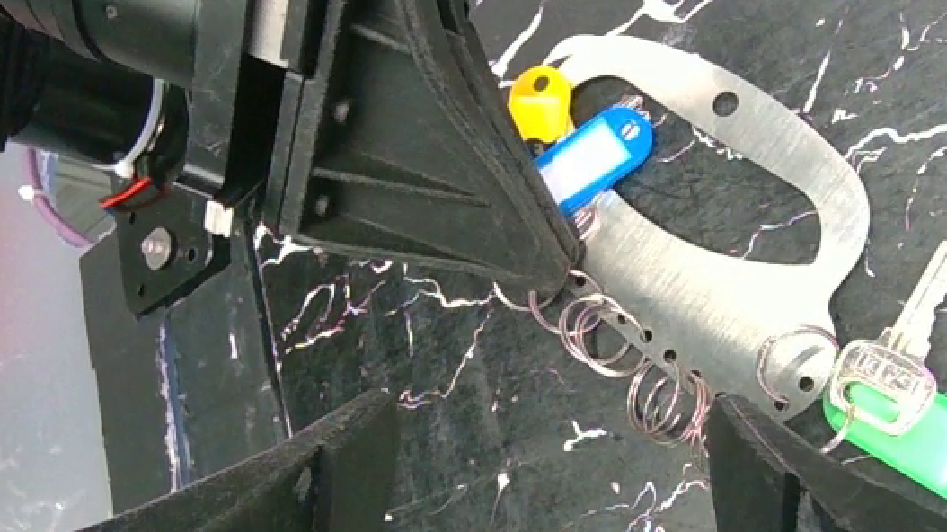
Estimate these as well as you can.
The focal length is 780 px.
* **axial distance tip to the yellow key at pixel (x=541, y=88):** 15 cm.
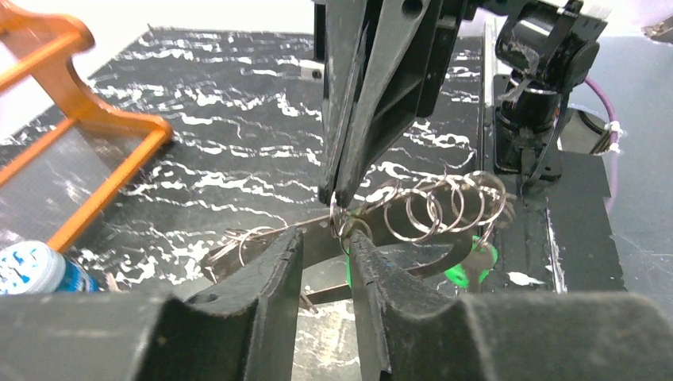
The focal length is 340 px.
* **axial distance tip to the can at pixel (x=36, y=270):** 5 cm.
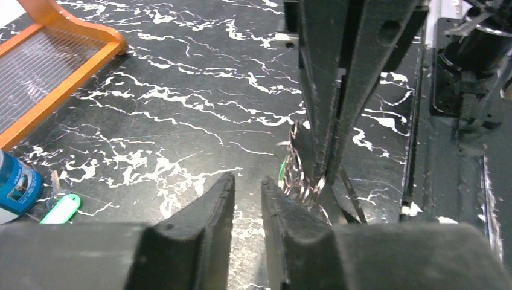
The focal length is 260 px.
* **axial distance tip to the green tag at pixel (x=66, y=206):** 4 cm.
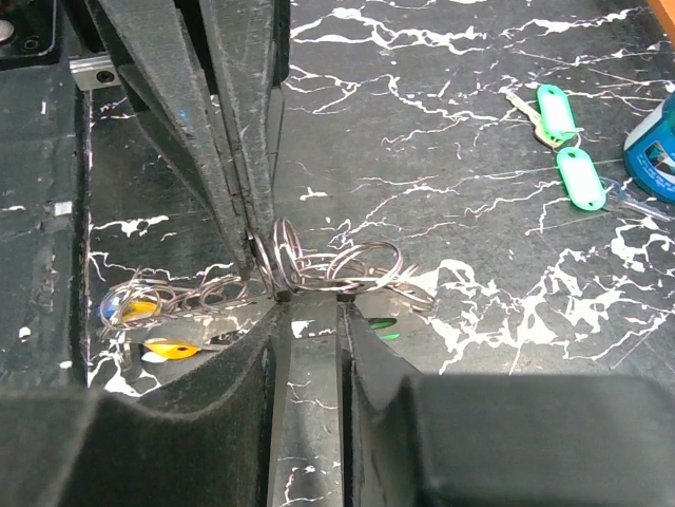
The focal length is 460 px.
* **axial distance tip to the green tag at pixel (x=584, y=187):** 14 cm.
